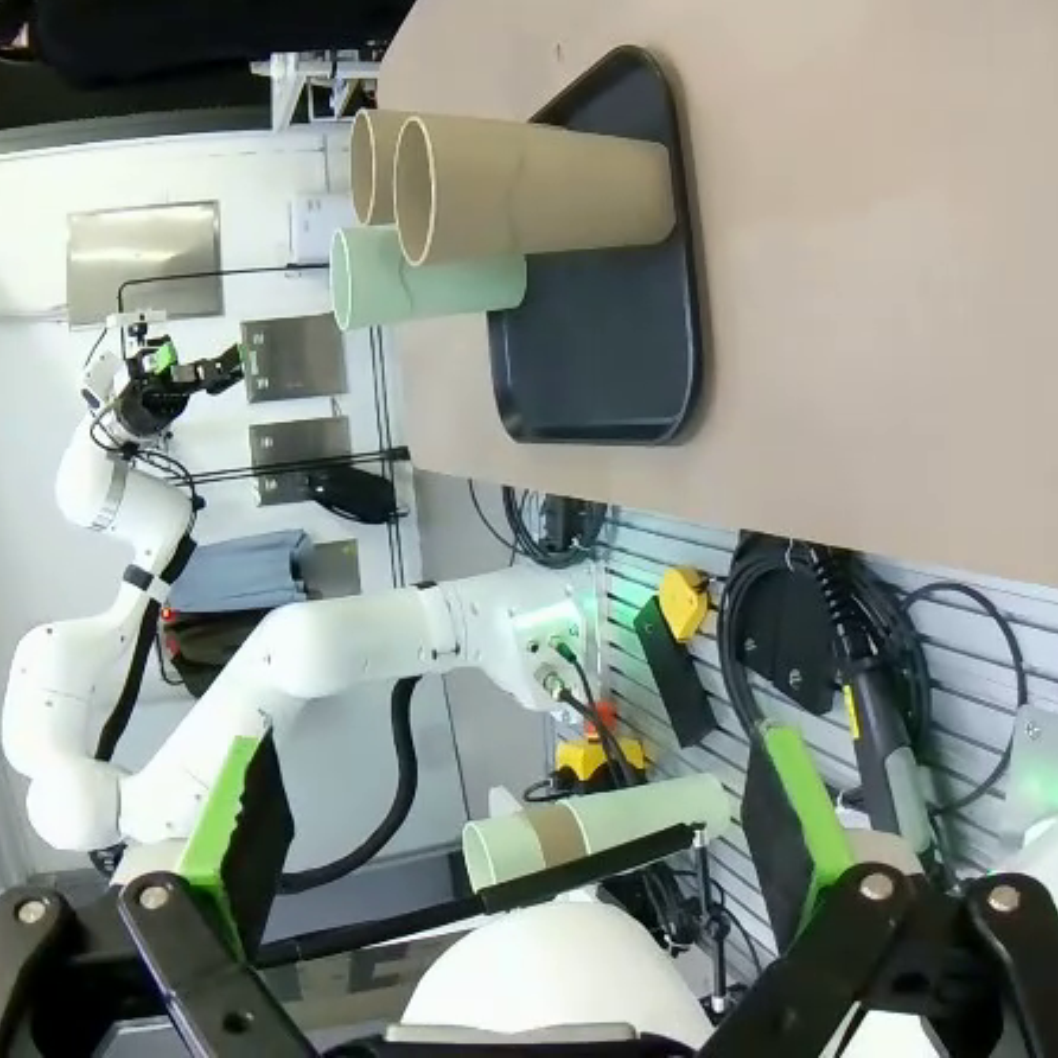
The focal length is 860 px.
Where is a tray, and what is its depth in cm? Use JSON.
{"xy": [596, 359], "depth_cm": 62.2}
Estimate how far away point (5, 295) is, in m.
3.702
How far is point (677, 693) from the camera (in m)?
0.831
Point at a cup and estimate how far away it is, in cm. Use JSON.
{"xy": [485, 190], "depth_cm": 43.7}
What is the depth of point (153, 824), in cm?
87.5
